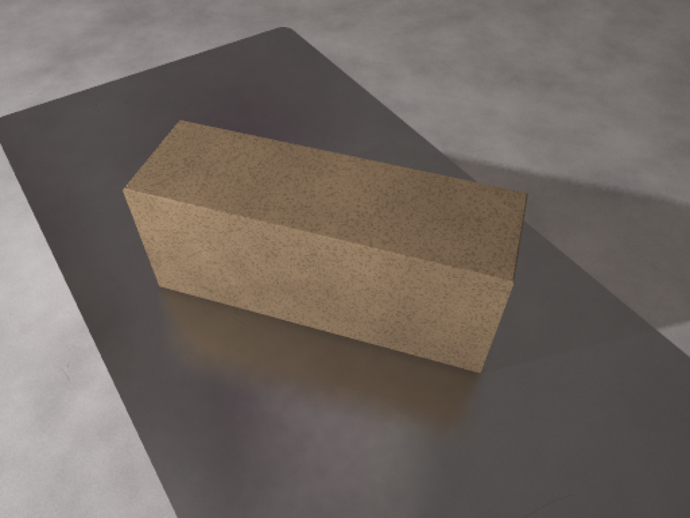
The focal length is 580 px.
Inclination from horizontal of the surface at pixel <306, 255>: 90 deg
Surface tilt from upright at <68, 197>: 90 deg
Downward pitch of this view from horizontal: 50 deg
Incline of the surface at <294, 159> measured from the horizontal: 0 deg
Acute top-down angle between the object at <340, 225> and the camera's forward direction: 73 deg
